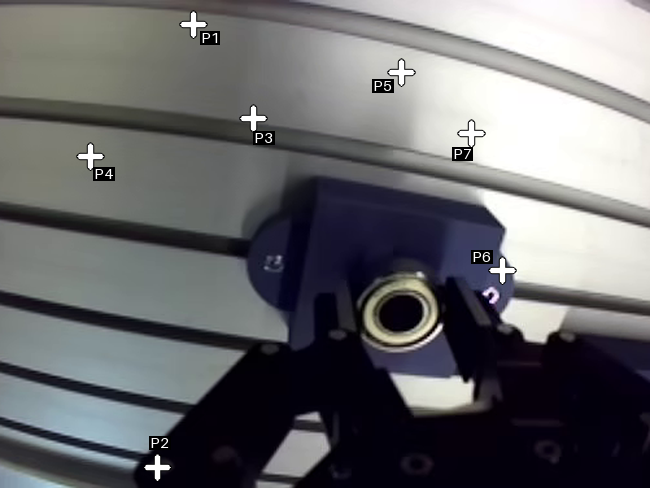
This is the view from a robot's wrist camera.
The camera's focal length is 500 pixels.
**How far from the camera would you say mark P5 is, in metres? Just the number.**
0.183

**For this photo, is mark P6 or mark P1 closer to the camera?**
mark P1

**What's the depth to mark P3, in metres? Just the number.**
0.188

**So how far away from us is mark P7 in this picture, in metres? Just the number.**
0.194

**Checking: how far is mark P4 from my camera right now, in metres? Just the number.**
0.191

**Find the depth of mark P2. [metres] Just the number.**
0.086

